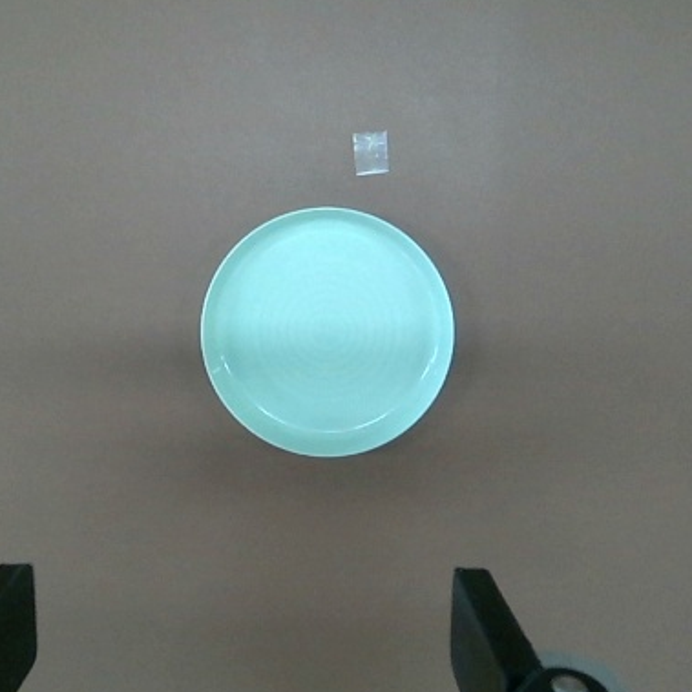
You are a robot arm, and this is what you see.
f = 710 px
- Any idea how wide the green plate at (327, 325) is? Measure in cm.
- 18.5cm.
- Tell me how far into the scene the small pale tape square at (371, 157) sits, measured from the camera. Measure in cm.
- 51.1cm.
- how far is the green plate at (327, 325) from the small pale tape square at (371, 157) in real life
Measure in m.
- 0.127m.
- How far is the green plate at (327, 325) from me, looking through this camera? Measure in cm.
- 53.0cm.
